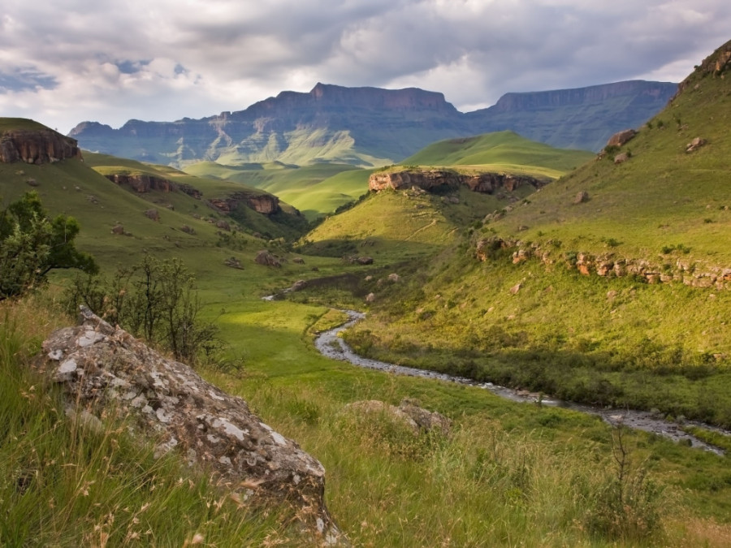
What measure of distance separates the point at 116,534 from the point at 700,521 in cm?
1399

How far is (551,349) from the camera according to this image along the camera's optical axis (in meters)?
41.5

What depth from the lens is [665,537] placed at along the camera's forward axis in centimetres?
681

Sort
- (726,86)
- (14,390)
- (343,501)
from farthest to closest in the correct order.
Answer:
(726,86) → (343,501) → (14,390)

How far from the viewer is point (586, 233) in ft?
167

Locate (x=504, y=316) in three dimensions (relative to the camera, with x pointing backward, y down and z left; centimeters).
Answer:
(-4981, 473, -1562)

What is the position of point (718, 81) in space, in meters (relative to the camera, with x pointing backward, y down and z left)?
(-68.38, -29.62, -54.30)

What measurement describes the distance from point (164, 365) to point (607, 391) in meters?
35.1

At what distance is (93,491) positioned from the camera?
2807 millimetres

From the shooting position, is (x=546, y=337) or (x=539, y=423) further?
(x=546, y=337)

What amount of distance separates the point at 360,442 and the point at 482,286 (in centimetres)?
5086

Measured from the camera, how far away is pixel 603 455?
20.0 m

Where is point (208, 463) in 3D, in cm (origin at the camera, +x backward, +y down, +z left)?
(-398, 170, 141)

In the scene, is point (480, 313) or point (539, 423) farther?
point (480, 313)

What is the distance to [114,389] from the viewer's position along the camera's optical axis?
4.28 metres

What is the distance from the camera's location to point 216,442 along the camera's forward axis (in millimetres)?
4324

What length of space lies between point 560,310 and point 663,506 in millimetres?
39266

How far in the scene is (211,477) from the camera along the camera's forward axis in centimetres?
358

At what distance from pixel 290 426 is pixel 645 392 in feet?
107

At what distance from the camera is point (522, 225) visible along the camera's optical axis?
199 feet

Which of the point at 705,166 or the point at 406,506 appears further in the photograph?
the point at 705,166

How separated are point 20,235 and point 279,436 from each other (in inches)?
504

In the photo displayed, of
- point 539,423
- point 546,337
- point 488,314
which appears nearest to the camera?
point 539,423
